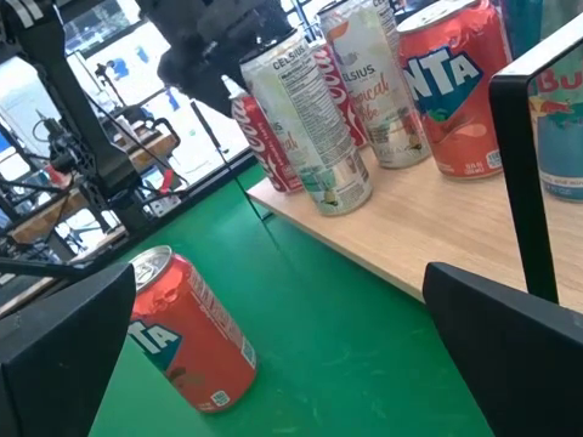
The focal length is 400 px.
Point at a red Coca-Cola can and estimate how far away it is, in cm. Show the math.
Location: (247, 111)
Opposite edges: (237, 95), (292, 191)
Apparent size = sqrt((292 - 237)^2 + (191 - 95)^2) = 111 px
True size ≈ 11.8 cm
Distance = focal length * true size / apparent size = 400 * 11.8 / 111 = 42.5 cm
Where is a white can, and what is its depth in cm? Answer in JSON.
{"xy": [279, 68], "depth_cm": 29.1}
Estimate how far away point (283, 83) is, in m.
0.297
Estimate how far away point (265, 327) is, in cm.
35.5
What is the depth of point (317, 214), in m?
0.380
